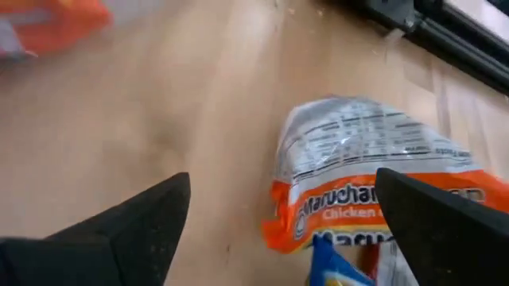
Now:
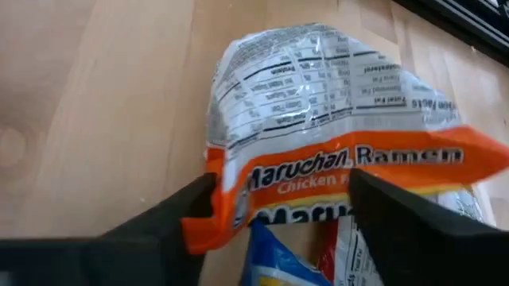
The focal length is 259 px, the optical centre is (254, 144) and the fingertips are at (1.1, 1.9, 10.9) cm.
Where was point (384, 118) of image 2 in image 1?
[413, 163]
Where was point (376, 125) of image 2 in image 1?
[407, 168]
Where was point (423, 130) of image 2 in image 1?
[446, 173]
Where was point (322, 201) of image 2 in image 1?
[363, 229]
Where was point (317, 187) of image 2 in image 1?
[358, 217]
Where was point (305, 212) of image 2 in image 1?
[348, 237]
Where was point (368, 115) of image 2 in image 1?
[401, 160]
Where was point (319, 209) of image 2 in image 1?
[360, 236]
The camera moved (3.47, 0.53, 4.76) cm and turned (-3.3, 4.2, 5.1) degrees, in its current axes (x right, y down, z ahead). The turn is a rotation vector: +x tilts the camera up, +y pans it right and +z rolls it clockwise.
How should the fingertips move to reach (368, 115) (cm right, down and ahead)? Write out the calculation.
Match in image 1: (401, 160)
Lens distortion: too large to triangulate
Estimated depth ≈ 12.1 cm
Right of the camera = (x − centre x) × depth ÷ focal length = (368 − 254) × 12.1 ÷ 259 = 5.3 cm
Down from the camera = (y − centre y) × depth ÷ focal length = (115 − 144) × 12.1 ÷ 259 = -1.4 cm
From the fingertips = (right, down, depth) − fingertips = (5.3, -1.4, 12.1) − (1.1, 1.9, 10.9) = (4.2, -3.3, 1.2) cm
If I closed now, would that point be between the fingertips? no
